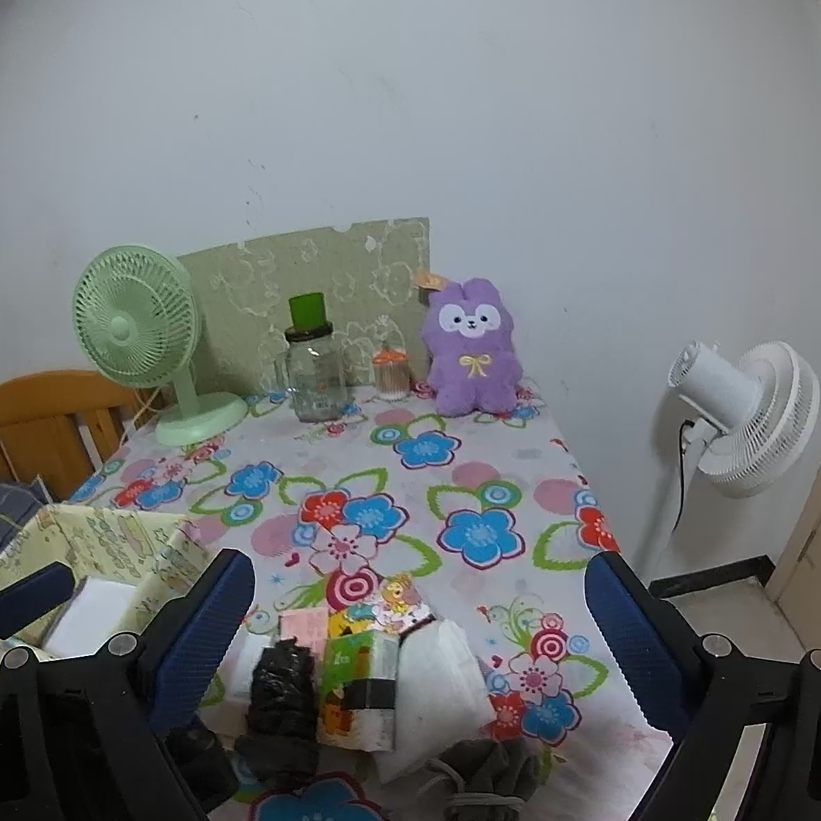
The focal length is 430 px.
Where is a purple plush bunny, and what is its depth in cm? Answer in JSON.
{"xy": [466, 331], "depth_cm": 60.2}
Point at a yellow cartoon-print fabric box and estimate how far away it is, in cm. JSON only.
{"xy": [131, 547], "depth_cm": 29.8}
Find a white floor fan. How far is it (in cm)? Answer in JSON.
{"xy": [759, 406], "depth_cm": 52.6}
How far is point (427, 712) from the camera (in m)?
0.190
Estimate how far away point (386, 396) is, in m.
0.691
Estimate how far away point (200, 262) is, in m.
0.649
